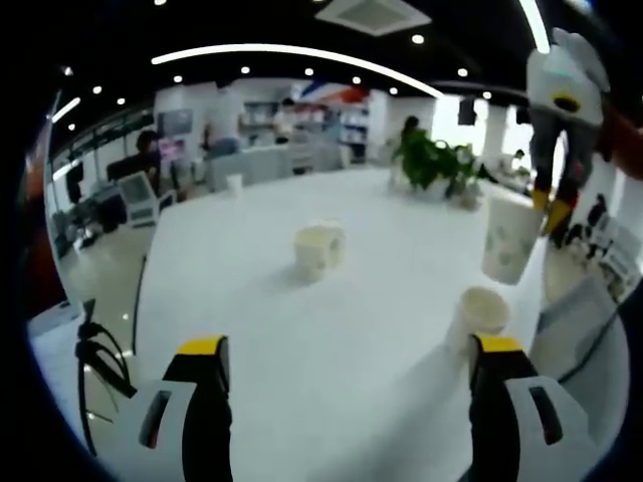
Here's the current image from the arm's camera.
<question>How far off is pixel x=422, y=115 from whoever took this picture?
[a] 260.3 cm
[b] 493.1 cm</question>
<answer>[b]</answer>
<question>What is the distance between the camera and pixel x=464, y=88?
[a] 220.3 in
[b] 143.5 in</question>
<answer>[b]</answer>
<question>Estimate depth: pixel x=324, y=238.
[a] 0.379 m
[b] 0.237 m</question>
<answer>[a]</answer>
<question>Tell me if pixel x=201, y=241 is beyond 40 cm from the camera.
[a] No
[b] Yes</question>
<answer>[b]</answer>
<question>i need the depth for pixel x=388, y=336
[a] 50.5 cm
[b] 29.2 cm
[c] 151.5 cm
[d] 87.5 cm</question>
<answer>[b]</answer>
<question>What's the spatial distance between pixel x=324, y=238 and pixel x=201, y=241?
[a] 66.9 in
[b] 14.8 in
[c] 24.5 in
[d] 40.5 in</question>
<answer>[b]</answer>
